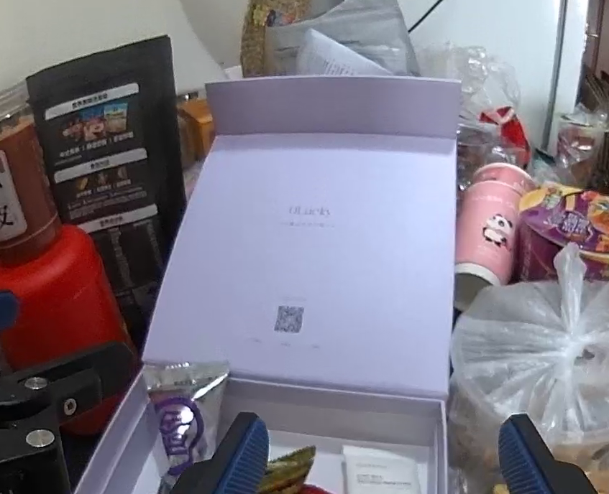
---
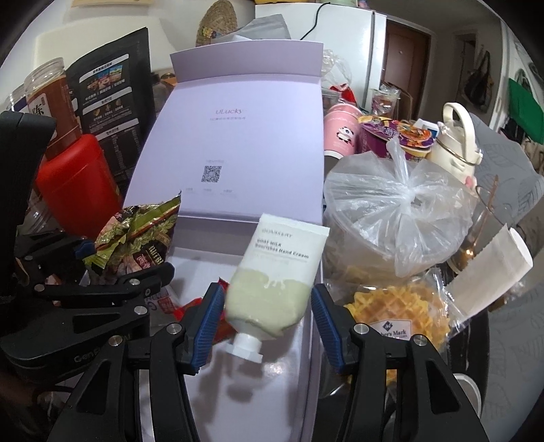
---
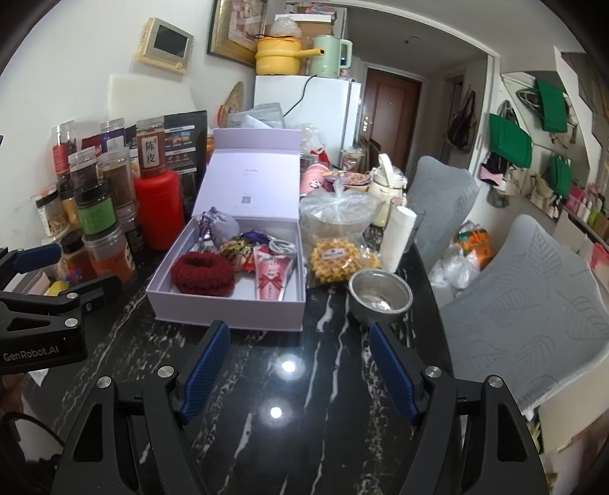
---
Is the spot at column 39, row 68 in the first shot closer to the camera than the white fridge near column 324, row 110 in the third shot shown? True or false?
True.

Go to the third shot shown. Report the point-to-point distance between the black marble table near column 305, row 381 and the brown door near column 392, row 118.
About 157.3 inches.

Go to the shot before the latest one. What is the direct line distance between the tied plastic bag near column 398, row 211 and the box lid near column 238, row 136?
About 6.8 inches.

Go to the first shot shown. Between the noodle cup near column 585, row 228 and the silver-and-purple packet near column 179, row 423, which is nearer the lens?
The silver-and-purple packet.

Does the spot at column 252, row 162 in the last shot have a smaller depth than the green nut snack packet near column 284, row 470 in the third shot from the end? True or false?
False.

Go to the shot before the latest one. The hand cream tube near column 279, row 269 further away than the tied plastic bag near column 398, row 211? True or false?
False.

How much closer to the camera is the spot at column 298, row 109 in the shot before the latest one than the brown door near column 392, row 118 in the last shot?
112.4 inches.

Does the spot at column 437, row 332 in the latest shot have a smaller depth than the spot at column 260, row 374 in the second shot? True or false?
False.

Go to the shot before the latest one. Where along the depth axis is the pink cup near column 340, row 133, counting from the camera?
About 11.8 inches.

